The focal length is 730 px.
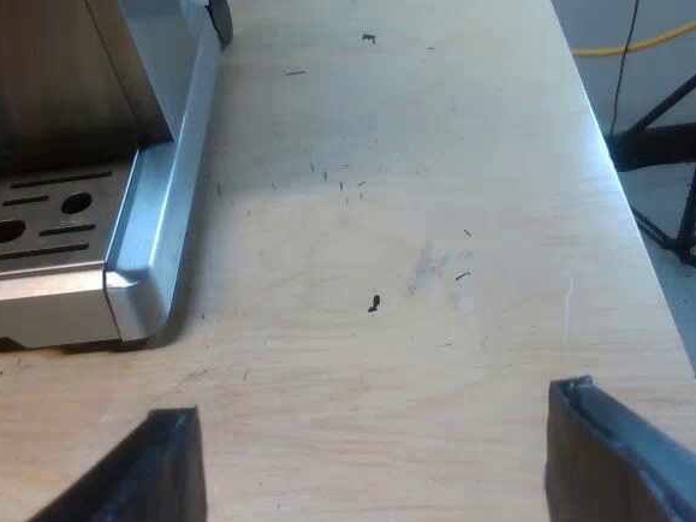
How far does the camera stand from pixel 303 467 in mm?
373

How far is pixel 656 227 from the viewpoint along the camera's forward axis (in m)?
1.434

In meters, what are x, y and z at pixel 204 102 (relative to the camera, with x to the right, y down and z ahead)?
(-0.107, -0.118, 0.555)

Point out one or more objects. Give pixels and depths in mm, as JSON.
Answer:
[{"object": "black stand", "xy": [685, 160], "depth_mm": 1565}]

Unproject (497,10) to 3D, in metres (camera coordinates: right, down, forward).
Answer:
(0.130, -0.218, 0.648)

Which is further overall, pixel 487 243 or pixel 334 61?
pixel 334 61

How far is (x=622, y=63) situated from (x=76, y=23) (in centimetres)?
111.3

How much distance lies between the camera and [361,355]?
41.6cm

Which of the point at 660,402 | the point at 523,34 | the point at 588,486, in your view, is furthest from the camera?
the point at 523,34

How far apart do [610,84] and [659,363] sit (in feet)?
3.558

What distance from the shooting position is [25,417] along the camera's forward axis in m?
0.419

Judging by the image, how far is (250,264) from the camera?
47.8 centimetres

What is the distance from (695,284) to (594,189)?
1.011 meters

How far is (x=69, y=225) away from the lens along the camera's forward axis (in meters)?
0.437

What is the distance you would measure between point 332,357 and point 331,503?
87mm

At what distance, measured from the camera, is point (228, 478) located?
37.4cm

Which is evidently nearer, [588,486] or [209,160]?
[588,486]

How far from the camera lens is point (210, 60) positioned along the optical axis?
0.594 metres
